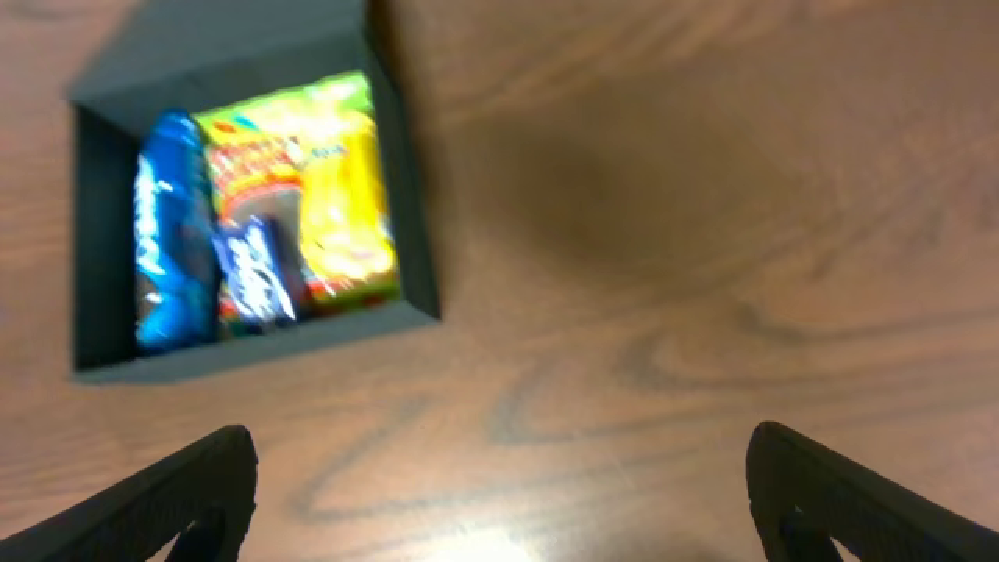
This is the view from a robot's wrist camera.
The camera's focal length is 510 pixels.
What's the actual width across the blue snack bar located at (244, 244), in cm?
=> Looks like 4 cm.
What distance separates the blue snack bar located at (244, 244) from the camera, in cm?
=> Somewhere near 31 cm.
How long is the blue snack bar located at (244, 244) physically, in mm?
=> My estimate is 61 mm.
